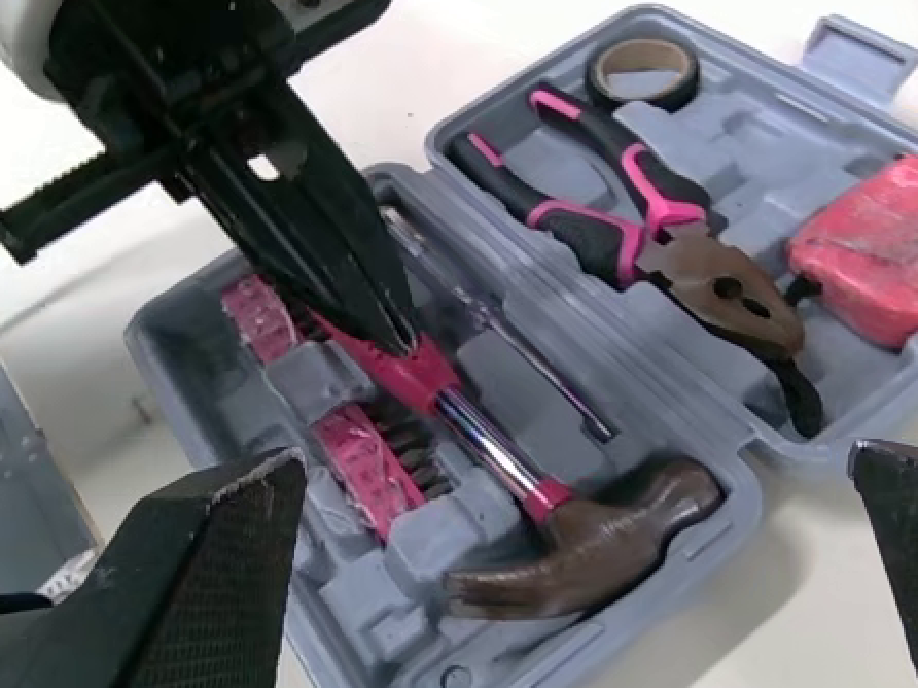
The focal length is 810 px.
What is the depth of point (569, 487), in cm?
22.1
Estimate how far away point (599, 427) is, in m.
0.232
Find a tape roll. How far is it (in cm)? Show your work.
Location: (655, 71)
Edge pixels: (587, 75), (698, 75)
Size in pixels = 698 − 587 = 111 px
Physical size ≈ 4.3 cm
Depth = focal length × physical size ÷ size in pixels = 810 × 4.3 ÷ 111 = 31.4 cm
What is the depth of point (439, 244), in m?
0.288
